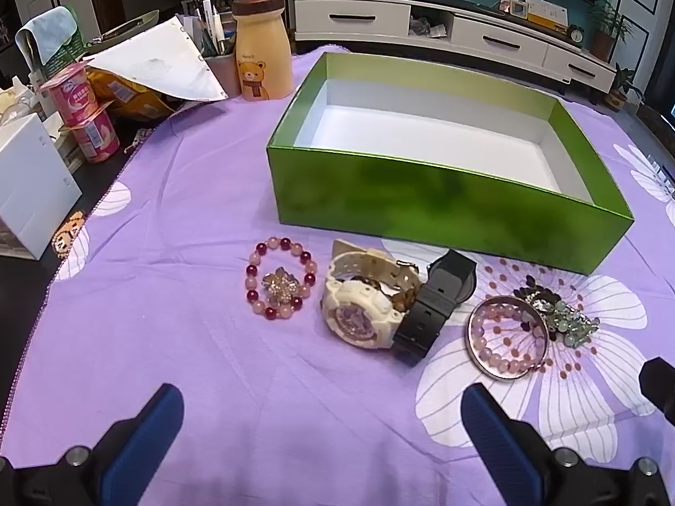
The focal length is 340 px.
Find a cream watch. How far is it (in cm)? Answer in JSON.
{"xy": [371, 290], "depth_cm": 17.9}
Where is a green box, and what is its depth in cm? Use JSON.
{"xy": [389, 146], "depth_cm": 31.4}
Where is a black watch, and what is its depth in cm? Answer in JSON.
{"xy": [450, 283], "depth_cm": 16.9}
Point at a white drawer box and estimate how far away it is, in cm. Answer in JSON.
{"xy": [316, 15], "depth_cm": 133.1}
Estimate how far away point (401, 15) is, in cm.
129.1
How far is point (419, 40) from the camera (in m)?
1.402
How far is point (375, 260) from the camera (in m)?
0.211
